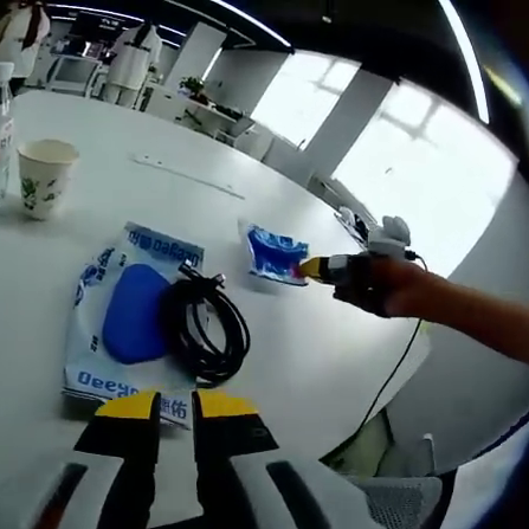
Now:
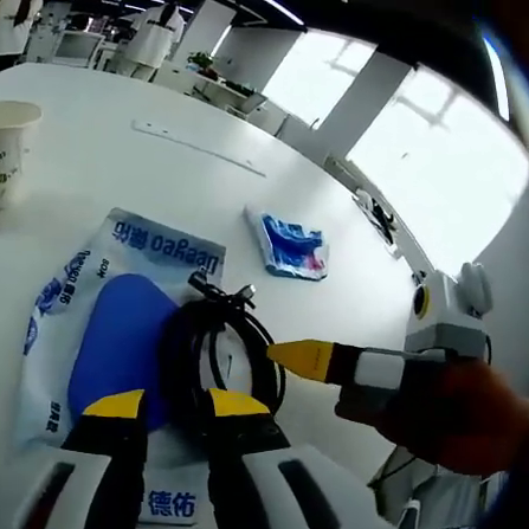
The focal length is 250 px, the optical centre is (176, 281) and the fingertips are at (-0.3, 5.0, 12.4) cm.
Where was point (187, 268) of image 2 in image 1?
[177, 261]
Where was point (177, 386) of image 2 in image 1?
[171, 331]
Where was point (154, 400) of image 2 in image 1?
[157, 341]
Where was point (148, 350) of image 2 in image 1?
[152, 311]
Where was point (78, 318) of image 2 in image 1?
[107, 290]
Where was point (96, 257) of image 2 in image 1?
[118, 252]
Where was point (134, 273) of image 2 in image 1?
[142, 264]
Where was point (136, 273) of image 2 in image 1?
[143, 264]
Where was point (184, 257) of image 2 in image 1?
[175, 255]
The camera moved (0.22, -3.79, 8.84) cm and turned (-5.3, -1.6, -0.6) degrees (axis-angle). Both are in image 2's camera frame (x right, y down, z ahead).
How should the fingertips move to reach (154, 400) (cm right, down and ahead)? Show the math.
Same point in image 1: (157, 341)
Lens distortion: too large to triangulate
Estimated depth: about 13.2 cm
Right of the camera: about -1.3 cm
Down from the camera: about 6.8 cm
Offset = (right, down, depth) - fingertips = (-1.3, 6.8, 13.2) - (-0.3, 5.0, 12.4) = (-1.0, 1.8, 0.8) cm
Between the fingers? maybe
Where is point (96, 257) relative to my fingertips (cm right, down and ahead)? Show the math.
Same point in image 1: (118, 252)
Lens distortion: small
Corrected for the turn = (118, 252) rotated by (5.3, 1.6, 0.6) degrees = (125, 228)
Shift in x = 125 - 96 = 29 px
Pixels from centre = 125 - 176 = -51 px
Depth = (focal length * move right - pixels from centre * move ahead) / shift = (250 * 0.22 - (-51) * 8.84) / 29 = (55 - (-450.84)) / 29 = 505.84 / 29 = 17.4 cm
Right of the camera: about -5.8 cm
Down from the camera: about -1.8 cm
Offset = (right, down, depth) - fingertips = (-5.8, -1.8, 17.4) - (-0.3, 5.0, 12.4) = (-5.5, -6.8, 5.0) cm
Between the fingers? no
